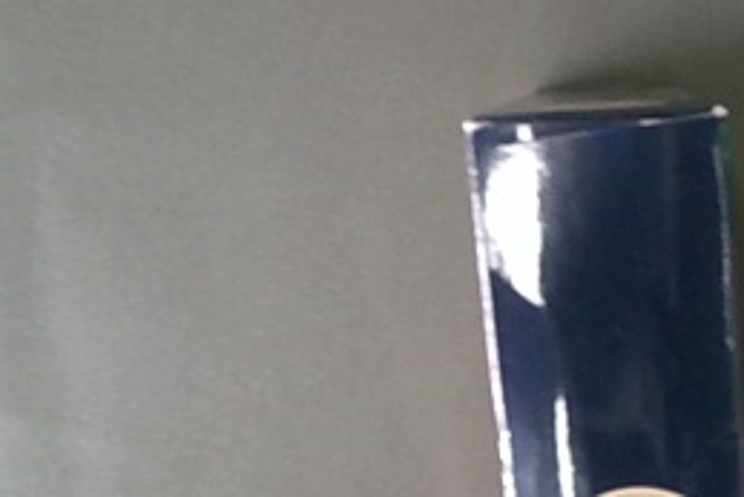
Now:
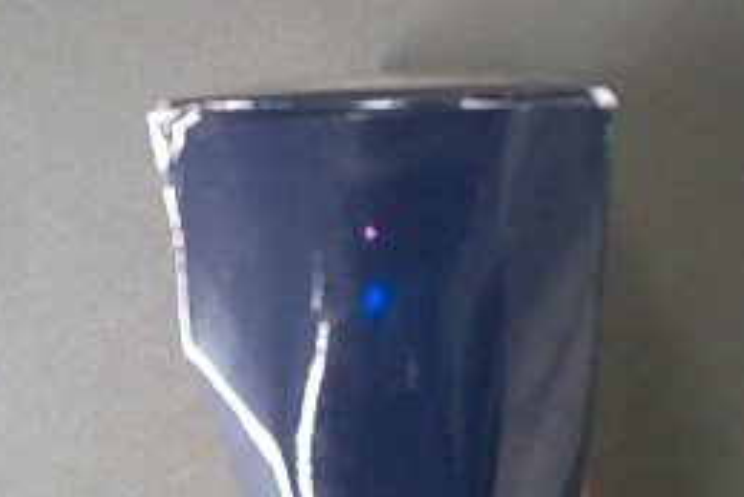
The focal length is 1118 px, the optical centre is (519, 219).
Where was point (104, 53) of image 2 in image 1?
[252, 95]
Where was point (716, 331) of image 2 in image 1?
[741, 254]
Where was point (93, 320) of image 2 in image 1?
[266, 298]
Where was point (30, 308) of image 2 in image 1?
[217, 295]
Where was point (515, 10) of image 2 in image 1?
[560, 26]
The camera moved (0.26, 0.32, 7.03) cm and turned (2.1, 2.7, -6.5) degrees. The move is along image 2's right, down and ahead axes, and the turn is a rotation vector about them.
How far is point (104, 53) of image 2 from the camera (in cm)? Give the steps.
Same point in image 1: (252, 95)
Lens distortion: small
With the camera's turn undone = (252, 95) rotated by (-2.1, -2.7, 6.5) degrees = (211, 102)
Parallax in x = 211 - 104 = 107 px
Pixels from centre = 211 - 519 = -308 px
Depth = (focal length · move right - pixels from centre · move ahead) / parallax = (1118 · 0.26 - (-308) · 7.03) / 107 = (290.68 - (-2165.24)) / 107 = 2455.92 / 107 = 23.0 cm
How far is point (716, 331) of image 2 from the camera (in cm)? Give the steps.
Same point in image 1: (741, 254)
Lens distortion: small
With the camera's turn undone = (741, 254) rotated by (-2.1, -2.7, 6.5) degrees = (680, 316)
Parallax in x = 680 - 716 = -36 px
Pixels from centre = 680 - 519 = 161 px
Depth = (focal length · move right - pixels from centre · move ahead) / parallax = (1118 · 0.26 - 161 · 7.03) / (-36) = (290.68 - 1131.83) / (-36) = -841.15 / (-36) = 23.4 cm
